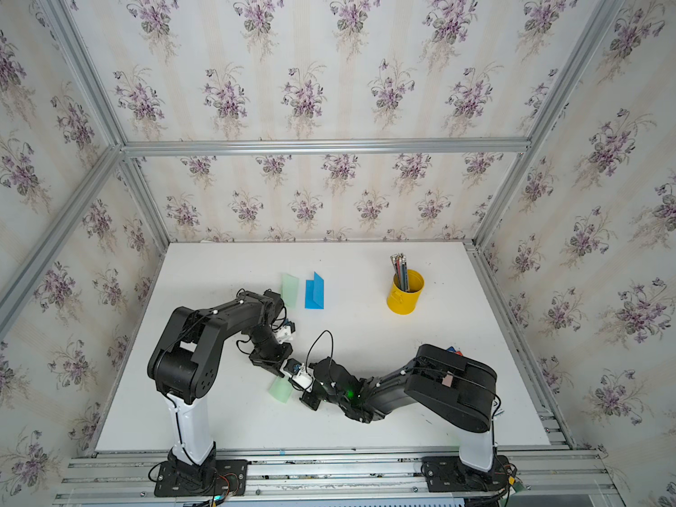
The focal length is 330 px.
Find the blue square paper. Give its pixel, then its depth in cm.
(314, 294), 103.2 cm
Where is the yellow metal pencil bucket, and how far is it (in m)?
(399, 301), 0.970 m
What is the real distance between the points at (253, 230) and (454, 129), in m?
0.74
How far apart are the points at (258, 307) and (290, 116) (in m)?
0.57
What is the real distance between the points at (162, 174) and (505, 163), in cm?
110.2
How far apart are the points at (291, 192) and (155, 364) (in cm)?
75.5
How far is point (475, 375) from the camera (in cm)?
51.0
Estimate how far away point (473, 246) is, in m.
1.26
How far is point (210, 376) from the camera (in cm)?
52.6
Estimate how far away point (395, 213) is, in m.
1.20
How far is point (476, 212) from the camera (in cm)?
119.0
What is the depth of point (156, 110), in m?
0.90
